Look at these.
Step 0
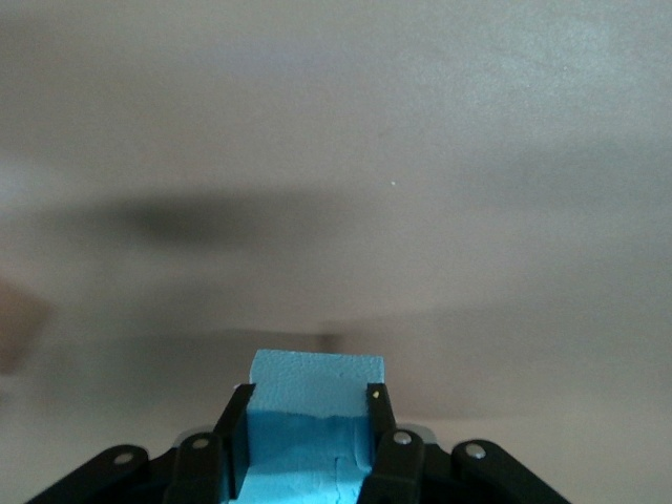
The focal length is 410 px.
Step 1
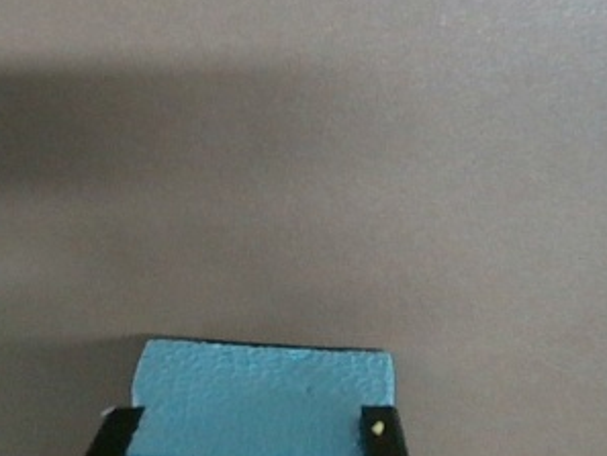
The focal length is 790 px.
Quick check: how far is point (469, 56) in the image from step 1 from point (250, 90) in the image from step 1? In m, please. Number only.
0.050

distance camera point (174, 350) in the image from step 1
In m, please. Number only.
0.186

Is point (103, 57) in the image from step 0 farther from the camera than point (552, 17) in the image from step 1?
yes

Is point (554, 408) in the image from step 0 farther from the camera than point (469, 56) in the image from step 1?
yes

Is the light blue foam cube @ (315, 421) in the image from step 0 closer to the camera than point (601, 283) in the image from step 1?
yes

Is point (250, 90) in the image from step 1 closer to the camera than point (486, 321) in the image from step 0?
yes

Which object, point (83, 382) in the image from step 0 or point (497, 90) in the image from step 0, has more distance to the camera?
point (83, 382) in the image from step 0

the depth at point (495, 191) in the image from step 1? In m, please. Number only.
0.184

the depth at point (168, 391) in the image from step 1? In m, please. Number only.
0.169

